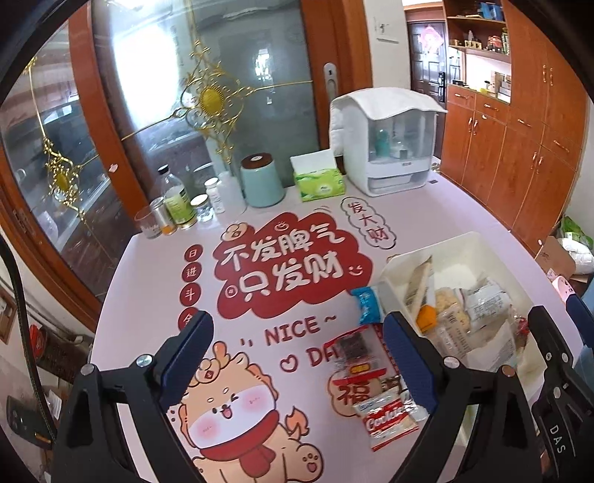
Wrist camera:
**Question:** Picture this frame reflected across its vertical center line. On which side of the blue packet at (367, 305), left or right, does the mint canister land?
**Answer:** right

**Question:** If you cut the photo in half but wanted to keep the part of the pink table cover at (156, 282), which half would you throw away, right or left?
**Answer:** right

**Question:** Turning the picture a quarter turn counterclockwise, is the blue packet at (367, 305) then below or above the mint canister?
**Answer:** above

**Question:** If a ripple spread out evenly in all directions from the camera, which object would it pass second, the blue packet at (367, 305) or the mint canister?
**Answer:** the mint canister

